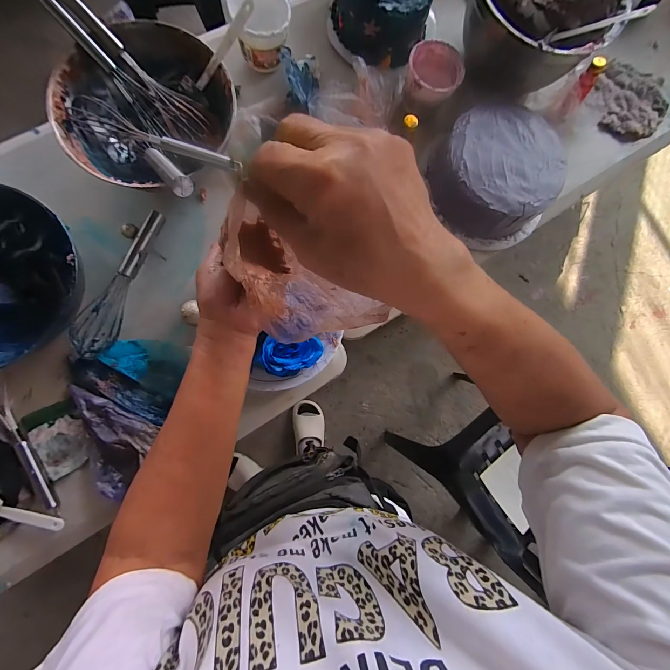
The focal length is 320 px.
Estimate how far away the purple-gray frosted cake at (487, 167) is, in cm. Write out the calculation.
Opposite edges: (546, 120), (444, 222)
Physical size ≈ 24.8 cm
Apparent size = √((546 - 444)² + (222 - 120)²) = 144 px
Depth = focal length · physical size / apparent size = 320 · 24.8 / 144 = 55.1 cm
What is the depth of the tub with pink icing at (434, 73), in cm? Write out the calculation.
Opposite edges: (433, 40), (433, 106)
Physical size ≈ 11.6 cm
Apparent size = 106 - 40 = 66 px
Depth = focal length · physical size / apparent size = 320 · 11.6 / 66 = 56.2 cm
